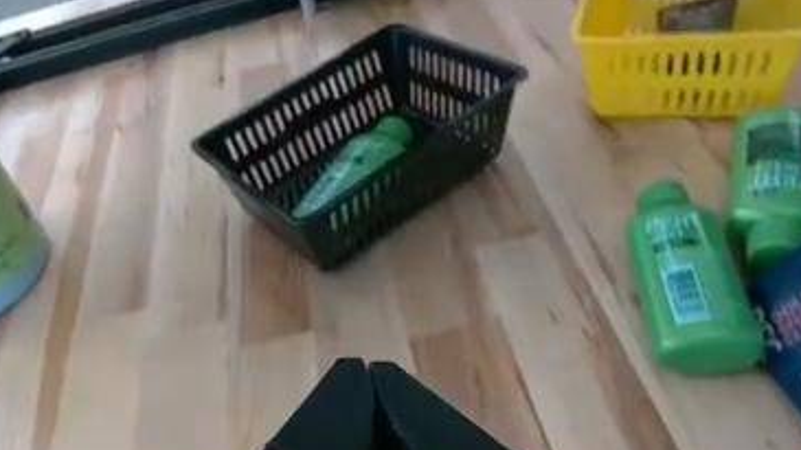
Input: To pick up the green bottle near [703, 323], how wide is it across? In centimeters, please.
Output: 3.9 centimetres.
Input: Which sits closer to the camera, the black basket or the green bottle near [703, 323], in this frame?
Output: The green bottle.
